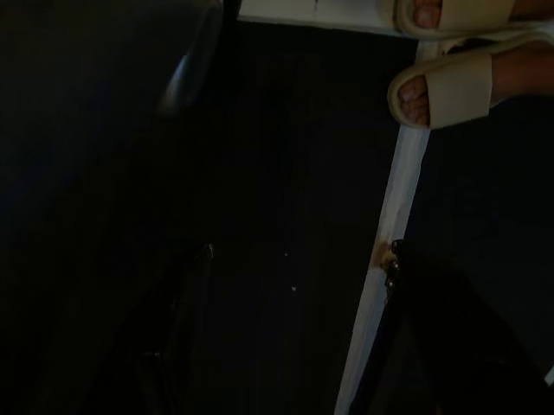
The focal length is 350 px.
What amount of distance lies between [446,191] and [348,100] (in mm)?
224

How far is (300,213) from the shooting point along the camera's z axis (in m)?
0.620

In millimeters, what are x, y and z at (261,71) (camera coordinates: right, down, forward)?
(-27, -206, 557)

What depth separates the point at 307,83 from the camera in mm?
563

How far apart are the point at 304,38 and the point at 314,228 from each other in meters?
0.317

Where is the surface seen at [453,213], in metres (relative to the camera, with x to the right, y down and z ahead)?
(0.299, 0.024, 0.596)

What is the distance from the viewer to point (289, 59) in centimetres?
55.5

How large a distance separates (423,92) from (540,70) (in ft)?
0.480

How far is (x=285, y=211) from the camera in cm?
62.0

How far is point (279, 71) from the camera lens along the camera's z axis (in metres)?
0.559

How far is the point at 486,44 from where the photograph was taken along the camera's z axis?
1.677 feet

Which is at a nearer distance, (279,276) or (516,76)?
(516,76)

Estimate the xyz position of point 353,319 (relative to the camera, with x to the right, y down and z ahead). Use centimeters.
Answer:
(15.3, 24.5, 71.1)

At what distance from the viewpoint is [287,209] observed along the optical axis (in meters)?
0.618

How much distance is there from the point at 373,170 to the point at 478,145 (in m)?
0.170

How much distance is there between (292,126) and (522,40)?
344 millimetres

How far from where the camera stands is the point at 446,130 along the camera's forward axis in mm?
558

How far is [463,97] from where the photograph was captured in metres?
0.500

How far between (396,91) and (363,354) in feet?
1.796
